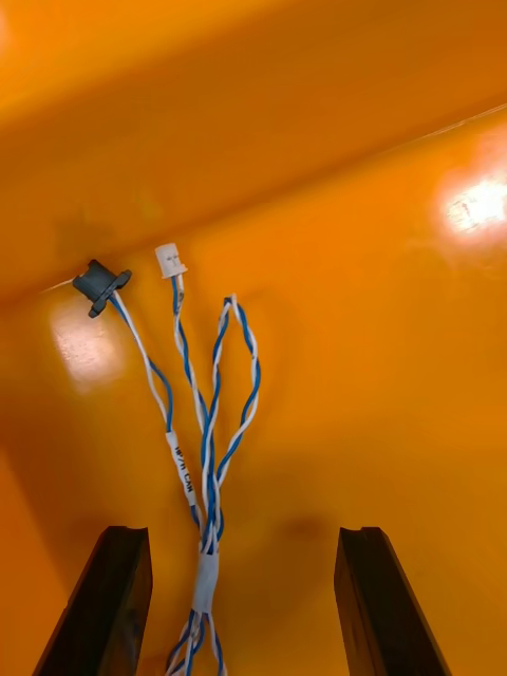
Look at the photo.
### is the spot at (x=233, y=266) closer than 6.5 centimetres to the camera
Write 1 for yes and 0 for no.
0

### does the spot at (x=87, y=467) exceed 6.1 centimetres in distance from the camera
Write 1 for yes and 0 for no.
1

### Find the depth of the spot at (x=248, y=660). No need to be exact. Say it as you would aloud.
twelve centimetres

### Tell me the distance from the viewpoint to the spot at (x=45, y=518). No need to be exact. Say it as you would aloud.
twelve centimetres

